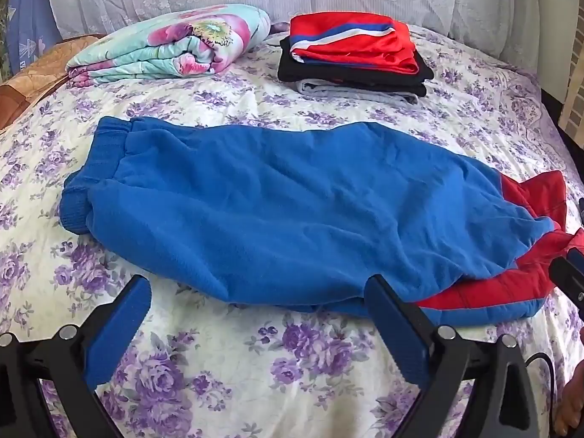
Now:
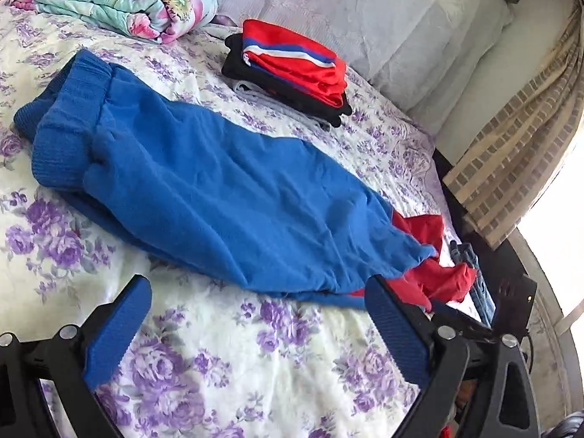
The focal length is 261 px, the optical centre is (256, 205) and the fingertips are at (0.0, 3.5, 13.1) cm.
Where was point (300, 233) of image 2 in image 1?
[346, 235]
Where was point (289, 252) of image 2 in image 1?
[320, 260]
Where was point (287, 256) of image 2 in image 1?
[315, 267]
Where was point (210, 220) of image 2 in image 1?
[205, 241]
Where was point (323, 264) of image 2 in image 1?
[373, 269]
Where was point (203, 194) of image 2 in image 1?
[220, 215]
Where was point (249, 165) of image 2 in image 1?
[292, 169]
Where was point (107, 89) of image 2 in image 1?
[123, 144]
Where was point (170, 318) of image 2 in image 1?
[181, 339]
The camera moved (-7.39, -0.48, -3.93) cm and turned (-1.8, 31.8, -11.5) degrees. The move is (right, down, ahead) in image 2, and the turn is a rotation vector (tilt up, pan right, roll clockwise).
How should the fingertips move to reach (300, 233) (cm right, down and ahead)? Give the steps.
Same point in image 1: (346, 235)
Lens distortion: small
With the camera's turn undone = (346, 235) rotated by (1.8, -31.8, 11.5) degrees = (191, 228)
Parallax in x = 191 − 300 = -109 px
Pixels from centre = 191 − 256 = -65 px
Depth = (focal length × move right − pixels from centre × move ahead) ÷ parallax = (261 × (-7.39) − (-65) × (-3.93)) ÷ (-109) = (-1928.79 − 255.45) ÷ (-109) = -2184.24 ÷ (-109) = 20.0 cm
Right of the camera = (x − centre x) × depth ÷ focal length = (300 − 256) × 20.0 ÷ 261 = 3.4 cm
Down from the camera = (y − centre y) × depth ÷ focal length = (233 − 205) × 20.0 ÷ 261 = 2.1 cm
From the fingertips = (right, down, depth) − fingertips = (3.4, 2.1, 20.0) − (0.0, 3.5, 13.1) = (3.4, -1.4, 6.9) cm
Between the fingers? no
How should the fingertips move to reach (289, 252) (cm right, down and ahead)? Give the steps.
Same point in image 1: (320, 260)
Lens distortion: small
With the camera's turn undone = (320, 260) rotated by (1.8, -31.8, 11.5) degrees = (160, 250)
Parallax in x = 160 − 289 = -129 px
Pixels from centre = 160 − 256 = -96 px
Depth = (focal length × move right − pixels from centre × move ahead) ÷ parallax = (261 × (-7.39) − (-96) × (-3.93)) ÷ (-129) = (-1928.79 − 377.28) ÷ (-129) = -2306.07 ÷ (-129) = 17.9 cm
Right of the camera = (x − centre x) × depth ÷ focal length = (289 − 256) × 17.9 ÷ 261 = 2.3 cm
Down from the camera = (y − centre y) × depth ÷ focal length = (252 − 205) × 17.9 ÷ 261 = 3.2 cm
From the fingertips = (right, down, depth) − fingertips = (2.3, 3.2, 17.9) − (0.0, 3.5, 13.1) = (2.3, -0.3, 4.8) cm
Between the fingers? no
